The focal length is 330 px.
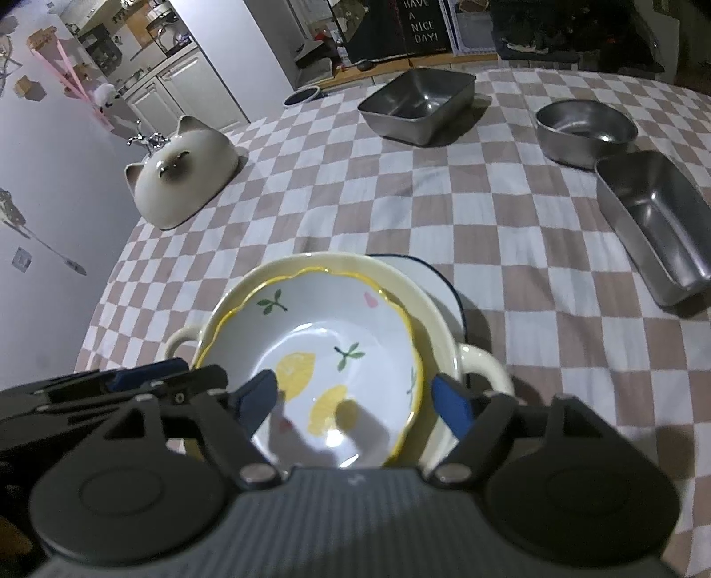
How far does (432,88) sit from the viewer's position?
1.211 ft

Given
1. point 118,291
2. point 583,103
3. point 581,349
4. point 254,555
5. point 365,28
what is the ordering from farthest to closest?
point 365,28, point 118,291, point 583,103, point 581,349, point 254,555

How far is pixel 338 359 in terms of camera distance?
207mm

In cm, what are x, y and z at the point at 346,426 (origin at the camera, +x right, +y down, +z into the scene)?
(-0.6, 7.2, 18.5)

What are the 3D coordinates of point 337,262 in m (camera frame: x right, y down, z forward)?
(-0.012, -0.025, 0.207)

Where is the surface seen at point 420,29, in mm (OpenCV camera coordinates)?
(356, -1523, 1352)

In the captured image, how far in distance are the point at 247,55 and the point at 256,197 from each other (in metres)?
1.874

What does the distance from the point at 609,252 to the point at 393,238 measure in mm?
193

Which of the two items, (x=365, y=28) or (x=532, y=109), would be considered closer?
(x=532, y=109)

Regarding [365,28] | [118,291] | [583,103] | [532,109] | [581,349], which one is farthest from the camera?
[365,28]

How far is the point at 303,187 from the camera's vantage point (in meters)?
0.369

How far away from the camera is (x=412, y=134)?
1.059ft

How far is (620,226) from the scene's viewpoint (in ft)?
0.645

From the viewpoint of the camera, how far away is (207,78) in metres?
1.684

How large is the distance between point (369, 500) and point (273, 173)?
42.9cm

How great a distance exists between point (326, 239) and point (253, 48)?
1.973 metres

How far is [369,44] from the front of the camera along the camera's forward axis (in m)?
1.505

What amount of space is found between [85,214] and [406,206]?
38.59 inches

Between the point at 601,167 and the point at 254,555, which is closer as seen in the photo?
the point at 254,555

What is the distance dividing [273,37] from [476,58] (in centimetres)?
121.0

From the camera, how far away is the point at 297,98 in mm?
1713

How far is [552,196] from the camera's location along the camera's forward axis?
0.253 m

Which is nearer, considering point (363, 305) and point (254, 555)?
point (254, 555)
